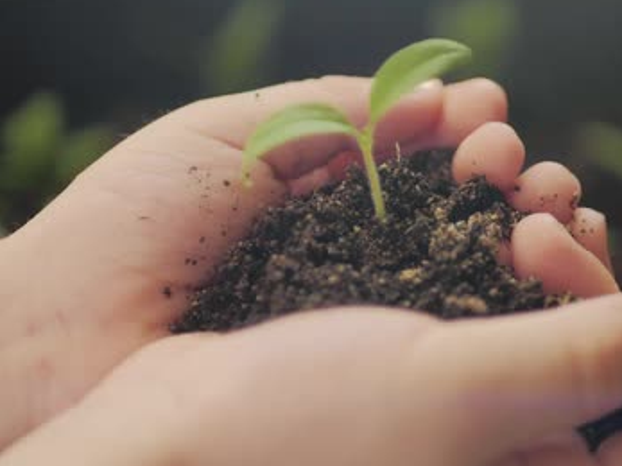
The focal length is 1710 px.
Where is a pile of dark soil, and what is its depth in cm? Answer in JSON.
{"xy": [380, 258], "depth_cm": 33.4}
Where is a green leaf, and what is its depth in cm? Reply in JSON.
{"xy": [294, 129], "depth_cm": 32.0}
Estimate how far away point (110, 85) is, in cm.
68.0
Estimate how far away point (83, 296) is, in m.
0.354
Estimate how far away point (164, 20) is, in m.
0.697
